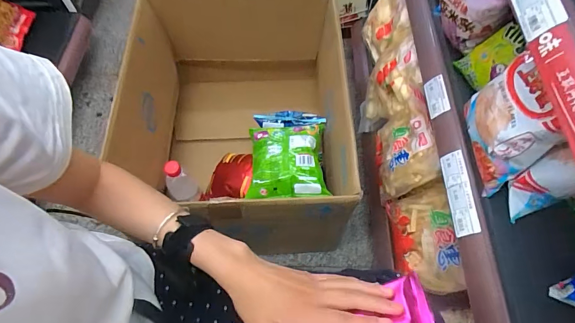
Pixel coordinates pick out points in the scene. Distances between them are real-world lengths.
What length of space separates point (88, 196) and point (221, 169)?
1.733ft

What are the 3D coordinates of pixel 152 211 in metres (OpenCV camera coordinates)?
(-0.148, 0.055, 0.393)

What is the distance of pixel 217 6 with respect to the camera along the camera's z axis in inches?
35.13

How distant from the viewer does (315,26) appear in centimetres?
91.5

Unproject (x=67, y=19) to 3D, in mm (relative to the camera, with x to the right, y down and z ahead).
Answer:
(-708, -458, 1158)

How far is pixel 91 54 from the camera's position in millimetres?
1208

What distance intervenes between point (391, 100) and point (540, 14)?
447 millimetres

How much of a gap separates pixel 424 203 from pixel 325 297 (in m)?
0.425

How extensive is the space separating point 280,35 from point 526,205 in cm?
70.0

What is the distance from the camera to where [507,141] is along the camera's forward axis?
17.54 inches

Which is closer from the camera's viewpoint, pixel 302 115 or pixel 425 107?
pixel 425 107

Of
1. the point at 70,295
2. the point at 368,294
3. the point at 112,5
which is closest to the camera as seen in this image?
the point at 70,295

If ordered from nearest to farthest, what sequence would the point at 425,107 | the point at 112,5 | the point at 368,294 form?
the point at 368,294 → the point at 425,107 → the point at 112,5

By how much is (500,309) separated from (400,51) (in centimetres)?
53.5

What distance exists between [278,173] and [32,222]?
463 mm

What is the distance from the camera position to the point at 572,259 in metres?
0.497

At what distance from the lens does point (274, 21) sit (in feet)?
3.025

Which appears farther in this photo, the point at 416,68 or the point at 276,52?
the point at 276,52

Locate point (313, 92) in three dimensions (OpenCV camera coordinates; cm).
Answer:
(8.1, -21.5, 112.6)

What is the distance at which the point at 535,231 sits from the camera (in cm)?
52.0

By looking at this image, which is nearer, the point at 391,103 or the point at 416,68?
the point at 416,68

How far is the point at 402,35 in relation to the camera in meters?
0.810

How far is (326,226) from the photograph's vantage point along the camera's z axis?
2.131 ft
